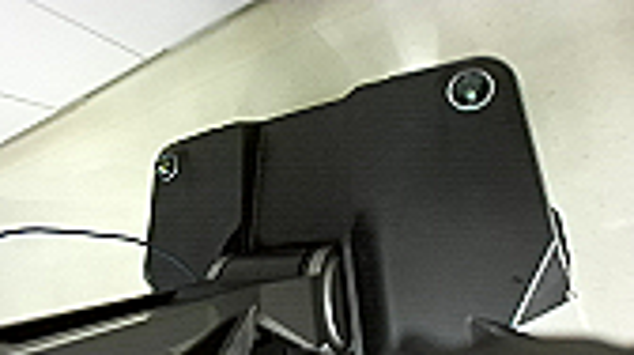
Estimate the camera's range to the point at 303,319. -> approximately 35.5 cm
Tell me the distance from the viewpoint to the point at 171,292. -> approximately 34.7 cm
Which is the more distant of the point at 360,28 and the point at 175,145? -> the point at 360,28
